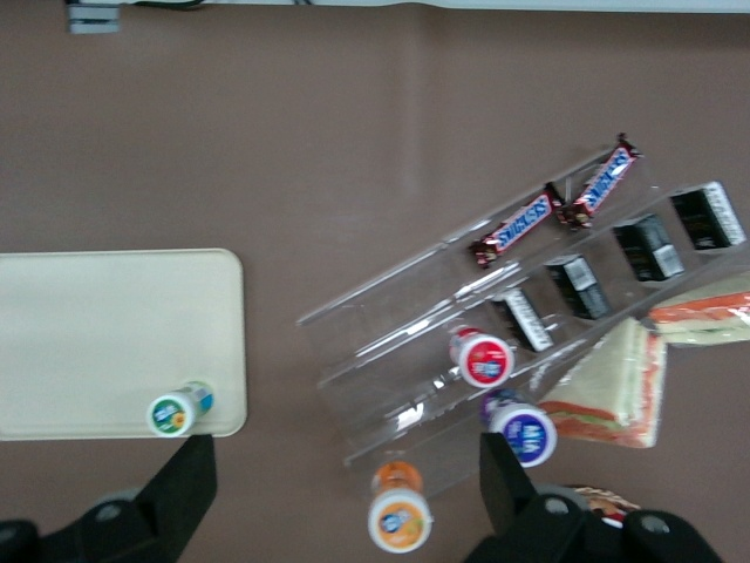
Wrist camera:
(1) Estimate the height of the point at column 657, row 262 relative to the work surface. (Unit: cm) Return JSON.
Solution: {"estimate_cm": 13.2}
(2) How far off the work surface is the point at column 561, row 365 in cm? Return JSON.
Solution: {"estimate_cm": 10.9}
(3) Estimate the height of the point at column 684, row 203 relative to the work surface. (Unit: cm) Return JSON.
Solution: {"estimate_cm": 9.0}
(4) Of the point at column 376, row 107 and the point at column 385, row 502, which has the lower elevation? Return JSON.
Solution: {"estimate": "point at column 376, row 107"}
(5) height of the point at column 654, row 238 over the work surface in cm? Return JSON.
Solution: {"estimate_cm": 13.0}
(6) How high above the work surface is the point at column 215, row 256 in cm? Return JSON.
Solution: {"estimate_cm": 0.0}
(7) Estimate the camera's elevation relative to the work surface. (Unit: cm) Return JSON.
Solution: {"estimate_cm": 63.6}
